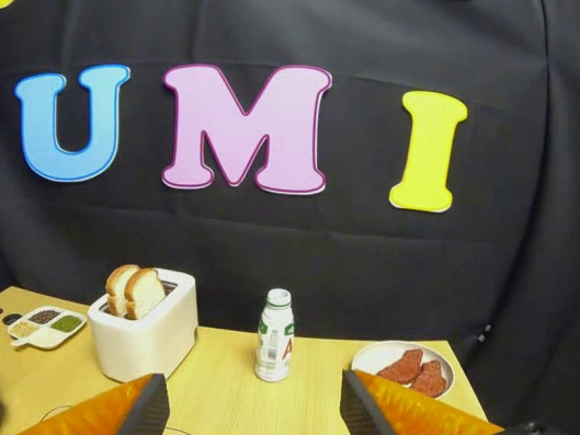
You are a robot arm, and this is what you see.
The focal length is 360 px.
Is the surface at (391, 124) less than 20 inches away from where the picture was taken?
no
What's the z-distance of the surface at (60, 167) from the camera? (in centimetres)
Roughly 71.3 centimetres from the viewpoint.
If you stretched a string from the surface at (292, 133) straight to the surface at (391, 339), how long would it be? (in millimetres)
The distance is about 645 millimetres.
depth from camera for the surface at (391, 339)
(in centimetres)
It's 87.1 centimetres away.
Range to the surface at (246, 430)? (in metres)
Close to 0.444 metres.
